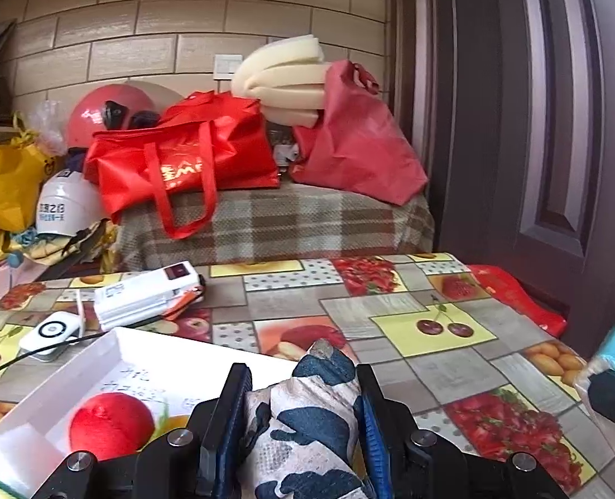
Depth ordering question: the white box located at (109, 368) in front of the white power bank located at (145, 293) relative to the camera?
Yes
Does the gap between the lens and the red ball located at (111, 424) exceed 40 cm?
No
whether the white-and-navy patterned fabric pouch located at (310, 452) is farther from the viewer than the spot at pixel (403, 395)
No
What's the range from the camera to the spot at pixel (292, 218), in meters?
0.746 m
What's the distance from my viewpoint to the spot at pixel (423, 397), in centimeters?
30.9 cm
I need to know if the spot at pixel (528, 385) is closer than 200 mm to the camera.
No
